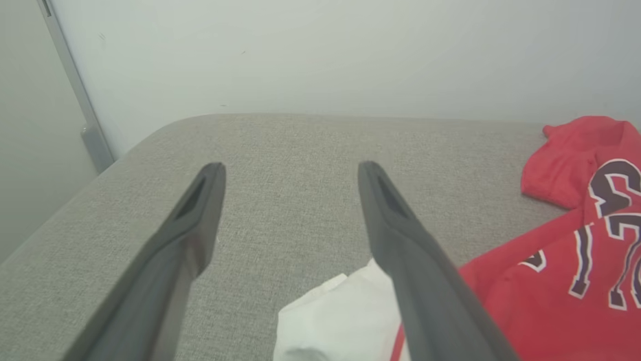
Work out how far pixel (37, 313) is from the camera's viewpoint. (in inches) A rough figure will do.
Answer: 9 in.
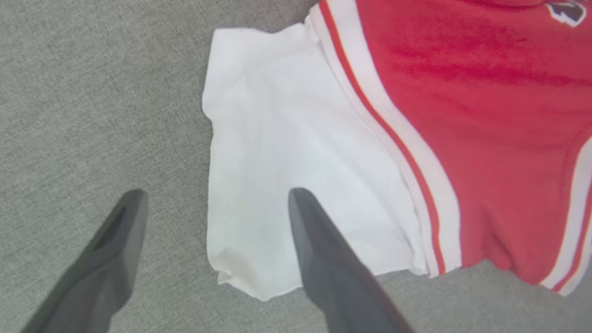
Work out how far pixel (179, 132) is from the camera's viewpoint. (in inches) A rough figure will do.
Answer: 7 in.
